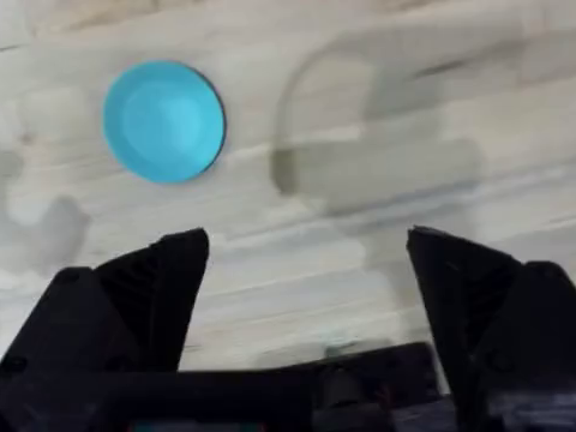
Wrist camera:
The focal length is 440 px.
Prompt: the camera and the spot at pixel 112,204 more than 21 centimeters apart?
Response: Yes

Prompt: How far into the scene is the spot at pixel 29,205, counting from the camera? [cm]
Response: 45.5 centimeters

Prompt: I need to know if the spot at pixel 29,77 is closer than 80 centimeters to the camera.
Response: Yes

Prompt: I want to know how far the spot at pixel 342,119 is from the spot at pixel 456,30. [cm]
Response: 13.0 centimeters

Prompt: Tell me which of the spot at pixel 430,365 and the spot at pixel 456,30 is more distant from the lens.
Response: The spot at pixel 430,365

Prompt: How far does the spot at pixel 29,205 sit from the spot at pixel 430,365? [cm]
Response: 44.5 centimeters

